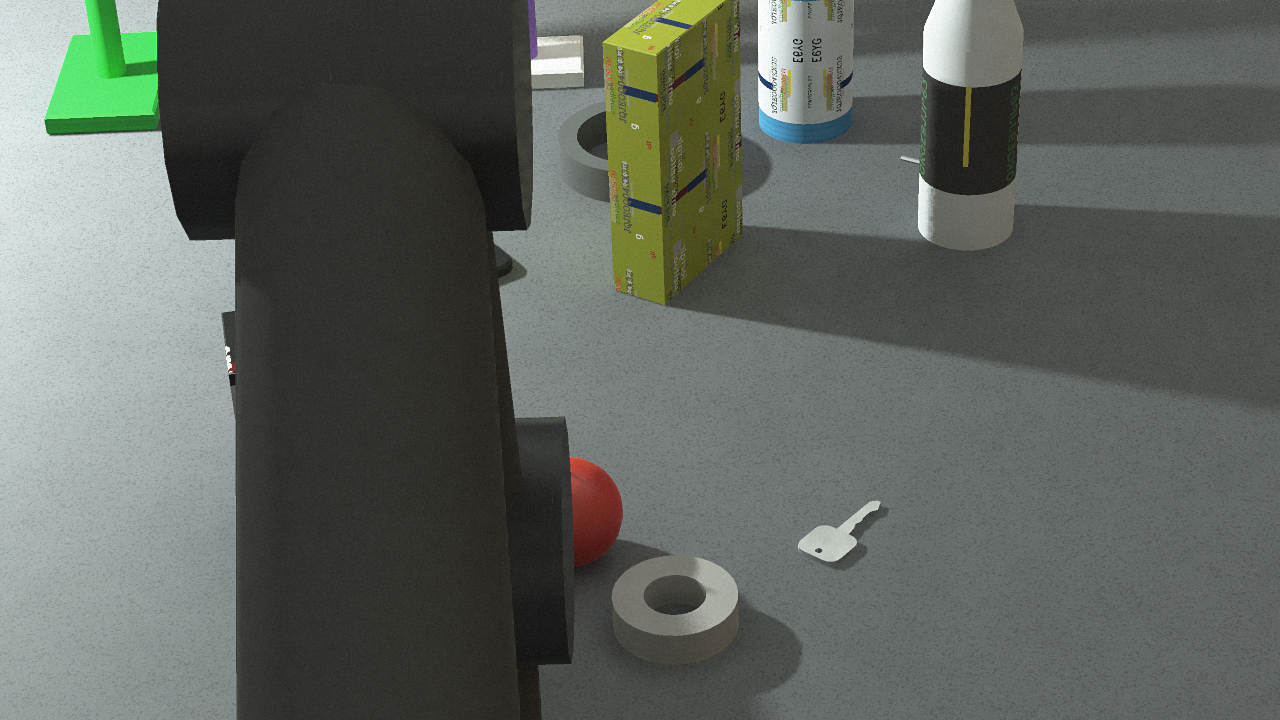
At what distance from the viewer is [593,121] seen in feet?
5.70

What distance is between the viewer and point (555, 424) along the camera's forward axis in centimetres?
106.0

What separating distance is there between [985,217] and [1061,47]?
28.2 cm

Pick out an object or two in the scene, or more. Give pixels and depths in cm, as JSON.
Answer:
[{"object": "key", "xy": [835, 540], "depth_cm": 138.2}, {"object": "box", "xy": [673, 143], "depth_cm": 153.4}]

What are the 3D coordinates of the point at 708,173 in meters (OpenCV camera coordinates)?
(0.042, -0.114, 1.584)

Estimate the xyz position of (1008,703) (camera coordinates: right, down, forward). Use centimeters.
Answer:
(18.1, 16.9, 127.6)

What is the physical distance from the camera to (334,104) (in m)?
0.80

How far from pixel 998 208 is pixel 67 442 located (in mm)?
582

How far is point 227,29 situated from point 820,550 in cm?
64.9

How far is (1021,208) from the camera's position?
1.66 meters

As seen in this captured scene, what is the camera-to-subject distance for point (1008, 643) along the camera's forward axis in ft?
4.31

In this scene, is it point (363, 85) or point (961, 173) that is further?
point (961, 173)

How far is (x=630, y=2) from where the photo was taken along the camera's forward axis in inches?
75.88

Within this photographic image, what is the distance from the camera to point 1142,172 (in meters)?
1.70

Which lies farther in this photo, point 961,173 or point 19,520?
point 961,173

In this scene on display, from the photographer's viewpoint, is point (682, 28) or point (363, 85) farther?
point (682, 28)

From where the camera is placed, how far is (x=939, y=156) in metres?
1.59

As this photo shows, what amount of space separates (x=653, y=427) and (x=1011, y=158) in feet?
0.99
